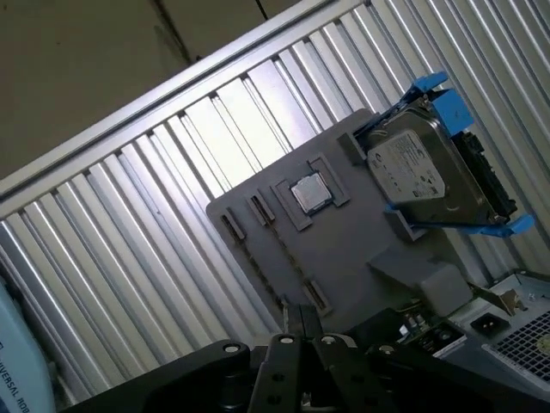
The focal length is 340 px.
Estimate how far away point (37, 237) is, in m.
0.36
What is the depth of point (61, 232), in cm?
35.9
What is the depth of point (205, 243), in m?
0.36
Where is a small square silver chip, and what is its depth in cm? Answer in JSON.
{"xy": [312, 194], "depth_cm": 35.0}
